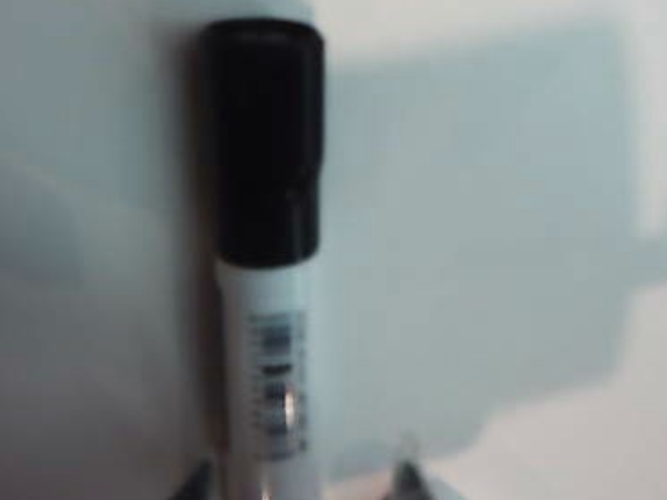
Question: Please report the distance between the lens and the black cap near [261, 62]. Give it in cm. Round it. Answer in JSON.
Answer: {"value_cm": 10}

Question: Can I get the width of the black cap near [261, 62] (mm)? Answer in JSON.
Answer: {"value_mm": 15}

